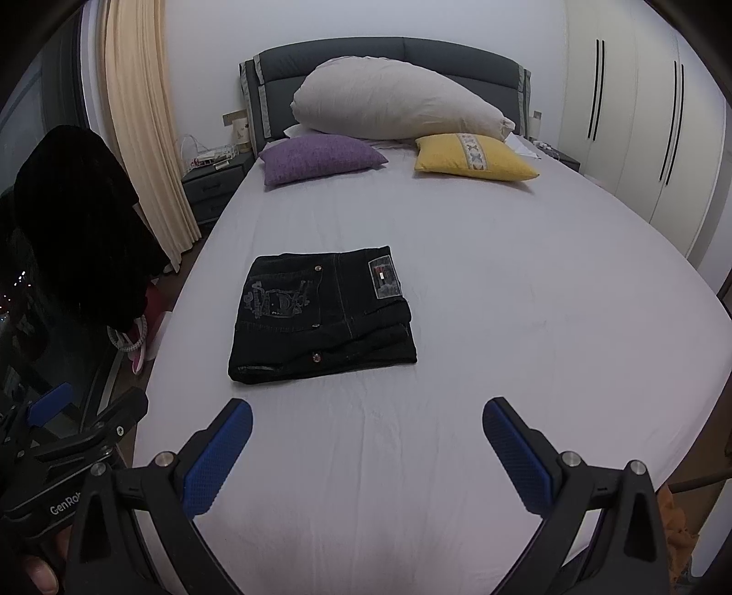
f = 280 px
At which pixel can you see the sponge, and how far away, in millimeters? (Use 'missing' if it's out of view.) missing
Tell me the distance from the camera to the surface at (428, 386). 349 mm.
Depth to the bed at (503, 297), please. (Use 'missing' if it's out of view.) 459 mm.
